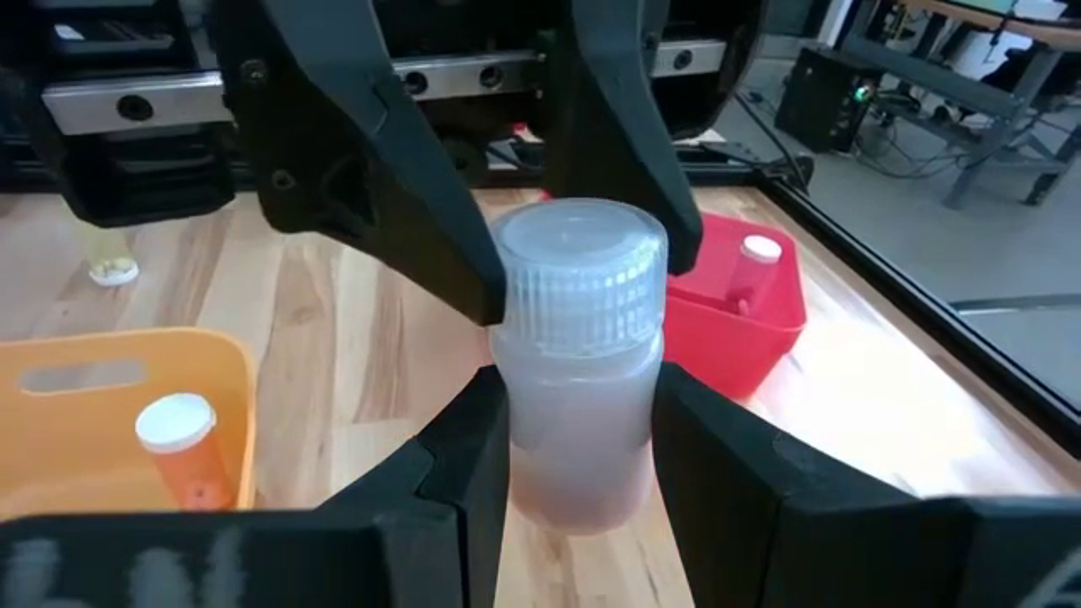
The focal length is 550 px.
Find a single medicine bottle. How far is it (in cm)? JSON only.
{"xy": [580, 365], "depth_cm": 8.8}
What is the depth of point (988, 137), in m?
2.62
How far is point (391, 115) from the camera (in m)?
0.10
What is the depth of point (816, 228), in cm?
54.9
